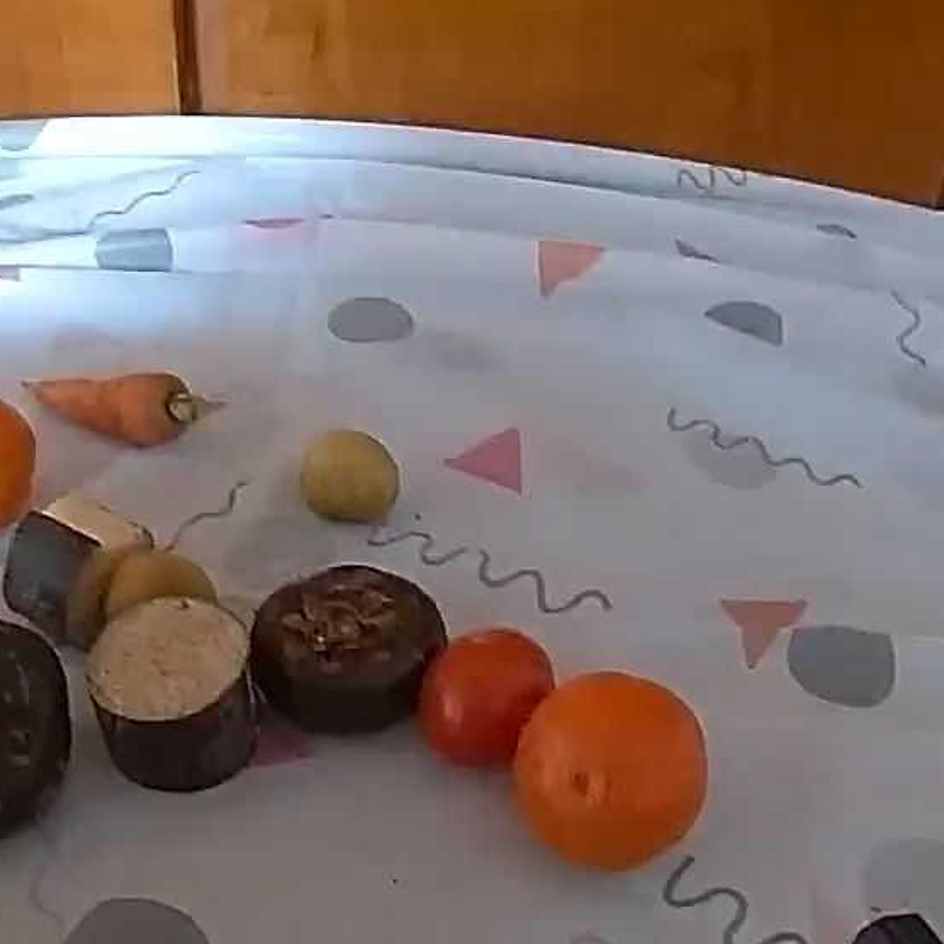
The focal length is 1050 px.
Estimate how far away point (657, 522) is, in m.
0.294
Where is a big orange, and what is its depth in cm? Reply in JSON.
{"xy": [608, 769], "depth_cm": 19.2}
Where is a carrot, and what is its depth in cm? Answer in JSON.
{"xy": [116, 404], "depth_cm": 30.4}
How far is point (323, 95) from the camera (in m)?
0.461
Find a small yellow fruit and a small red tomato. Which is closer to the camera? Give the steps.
Small yellow fruit: pixel (350, 476), depth ≈ 28.0 cm
Small red tomato: pixel (486, 696), depth ≈ 21.7 cm
Depths: 21.7 < 28.0
Closer: small red tomato
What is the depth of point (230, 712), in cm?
20.9
